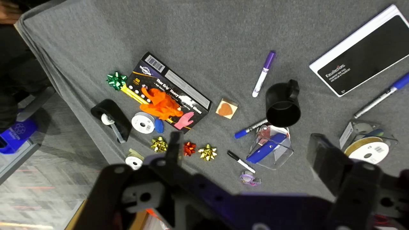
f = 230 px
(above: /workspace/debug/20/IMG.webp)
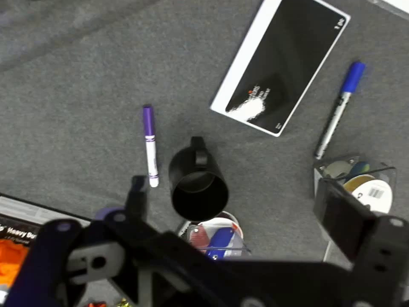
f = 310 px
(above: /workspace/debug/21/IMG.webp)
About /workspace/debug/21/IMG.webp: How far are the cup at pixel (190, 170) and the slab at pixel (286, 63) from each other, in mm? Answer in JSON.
{"answer_mm": 213}
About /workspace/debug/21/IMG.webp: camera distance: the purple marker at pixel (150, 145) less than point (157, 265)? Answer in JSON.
{"answer": false}
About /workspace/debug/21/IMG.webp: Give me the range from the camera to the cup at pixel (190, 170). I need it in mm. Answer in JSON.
{"answer_mm": 441}
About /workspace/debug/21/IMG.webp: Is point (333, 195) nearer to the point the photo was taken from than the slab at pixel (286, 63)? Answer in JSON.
{"answer": true}
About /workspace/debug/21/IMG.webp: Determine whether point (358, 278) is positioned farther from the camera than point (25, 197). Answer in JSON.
{"answer": false}
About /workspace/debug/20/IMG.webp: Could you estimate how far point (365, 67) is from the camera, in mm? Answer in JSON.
{"answer_mm": 567}
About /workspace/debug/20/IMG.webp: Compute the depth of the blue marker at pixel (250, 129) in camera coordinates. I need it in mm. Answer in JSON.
{"answer_mm": 768}
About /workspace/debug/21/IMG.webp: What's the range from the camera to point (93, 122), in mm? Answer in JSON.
{"answer_mm": 488}
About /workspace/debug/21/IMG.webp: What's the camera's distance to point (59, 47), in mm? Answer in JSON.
{"answer_mm": 436}
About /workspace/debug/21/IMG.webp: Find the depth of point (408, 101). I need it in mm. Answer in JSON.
{"answer_mm": 547}
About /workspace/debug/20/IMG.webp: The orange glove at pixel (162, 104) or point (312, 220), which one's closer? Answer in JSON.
{"answer": "point (312, 220)"}
